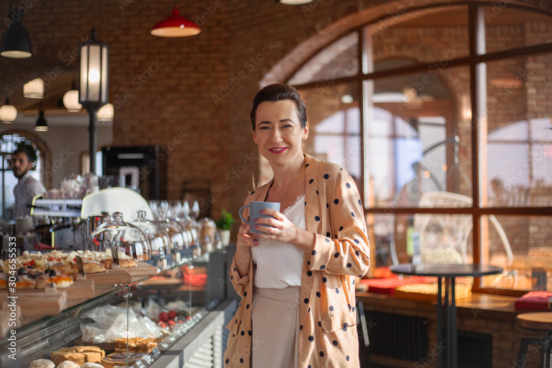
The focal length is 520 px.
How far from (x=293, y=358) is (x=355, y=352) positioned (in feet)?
0.65

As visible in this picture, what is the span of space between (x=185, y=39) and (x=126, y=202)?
422cm

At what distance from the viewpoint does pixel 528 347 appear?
4.13 metres

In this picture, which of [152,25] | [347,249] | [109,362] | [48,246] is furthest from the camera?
[152,25]

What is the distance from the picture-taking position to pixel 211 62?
683cm

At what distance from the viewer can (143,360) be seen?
229 centimetres

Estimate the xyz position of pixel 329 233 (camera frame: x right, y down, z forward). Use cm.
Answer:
(17, 16, 168)

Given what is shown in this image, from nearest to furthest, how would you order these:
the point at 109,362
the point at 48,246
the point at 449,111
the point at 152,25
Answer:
the point at 109,362 → the point at 48,246 → the point at 449,111 → the point at 152,25

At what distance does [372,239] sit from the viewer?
5.94 m

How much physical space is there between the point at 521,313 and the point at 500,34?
249cm

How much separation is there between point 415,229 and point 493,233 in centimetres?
90

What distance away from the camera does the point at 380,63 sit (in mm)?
5938

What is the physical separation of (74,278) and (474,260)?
14.0 ft

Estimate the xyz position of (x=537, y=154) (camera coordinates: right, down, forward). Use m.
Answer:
(2.42, -0.28, 4.82)

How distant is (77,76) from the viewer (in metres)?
10.6

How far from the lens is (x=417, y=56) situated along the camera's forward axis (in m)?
6.18

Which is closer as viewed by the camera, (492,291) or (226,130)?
(492,291)

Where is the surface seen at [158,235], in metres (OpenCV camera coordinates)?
(-0.62, 0.27, 2.74)

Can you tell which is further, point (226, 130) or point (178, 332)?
point (226, 130)

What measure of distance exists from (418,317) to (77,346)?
346 cm

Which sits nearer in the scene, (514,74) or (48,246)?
(48,246)

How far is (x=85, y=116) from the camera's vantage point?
1503cm

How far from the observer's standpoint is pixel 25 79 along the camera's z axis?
34.0ft
